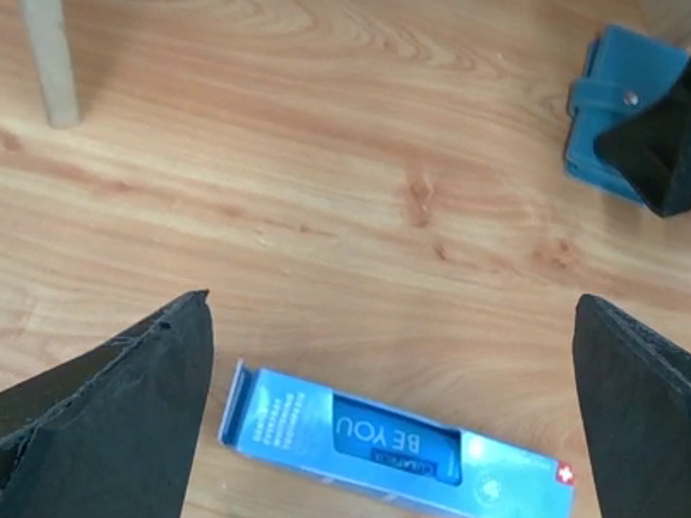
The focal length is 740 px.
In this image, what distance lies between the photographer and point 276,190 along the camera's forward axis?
393 millimetres

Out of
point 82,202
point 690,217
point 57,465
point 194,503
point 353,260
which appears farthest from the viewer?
point 690,217

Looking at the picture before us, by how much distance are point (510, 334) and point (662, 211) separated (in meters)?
0.104

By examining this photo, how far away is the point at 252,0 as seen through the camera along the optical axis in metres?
0.421

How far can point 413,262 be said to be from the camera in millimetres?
400

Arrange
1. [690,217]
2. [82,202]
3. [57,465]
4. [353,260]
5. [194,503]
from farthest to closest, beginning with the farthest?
1. [690,217]
2. [353,260]
3. [82,202]
4. [194,503]
5. [57,465]

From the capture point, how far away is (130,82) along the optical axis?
38.9 cm

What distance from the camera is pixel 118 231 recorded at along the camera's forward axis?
1.205ft

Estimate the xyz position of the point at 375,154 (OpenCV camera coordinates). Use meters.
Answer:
(0.017, -0.059, 0.413)

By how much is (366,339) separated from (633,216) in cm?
19.1

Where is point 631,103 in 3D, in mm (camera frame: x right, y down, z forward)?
(175, -95, 435)

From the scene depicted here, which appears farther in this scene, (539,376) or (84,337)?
(539,376)

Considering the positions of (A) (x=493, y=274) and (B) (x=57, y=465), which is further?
(A) (x=493, y=274)

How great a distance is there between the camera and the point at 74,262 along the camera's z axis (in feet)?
1.175

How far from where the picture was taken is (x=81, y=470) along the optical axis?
0.090 meters

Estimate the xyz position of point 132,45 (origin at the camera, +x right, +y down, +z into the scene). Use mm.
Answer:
(-113, -114, 395)

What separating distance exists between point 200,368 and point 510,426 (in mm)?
280

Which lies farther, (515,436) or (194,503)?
(515,436)

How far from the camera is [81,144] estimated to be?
1.227 ft

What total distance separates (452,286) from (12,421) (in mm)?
331

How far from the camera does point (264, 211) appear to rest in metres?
0.388

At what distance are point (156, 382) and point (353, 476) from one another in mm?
231

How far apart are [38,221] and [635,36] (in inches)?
14.14
